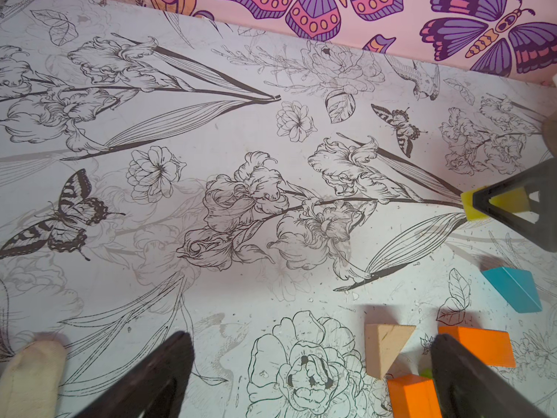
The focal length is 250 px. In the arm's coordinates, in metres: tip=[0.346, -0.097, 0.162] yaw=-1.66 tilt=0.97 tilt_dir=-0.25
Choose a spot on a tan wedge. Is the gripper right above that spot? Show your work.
Tan wedge: pixel (383, 345)
Spot straight below the gripper: (275, 346)
Offset right in the image ≈ 0.092 m
Offset up in the image ≈ 0.000 m
Image right, in the arm's axes = (cos(yaw), sin(yaw)) = (cos(-1.66), sin(-1.66)) = (-0.089, -0.996)
Image up, in the arm's axes = (-sin(yaw), cos(yaw)) = (0.996, -0.089)
Move = offset right × image right + offset up × image up = 0.092 × (-0.089, -0.996) + 0.000 × (0.996, -0.089) = (-0.008, -0.092) m
Target = tip + move = (0.346, -0.097) + (-0.008, -0.092) = (0.338, -0.189) m
Length of the move = √((-0.008)² + (-0.092)²) = 0.092 m
Lined up (within 0.02 m)? 0.092 ≥ 0.02, so no
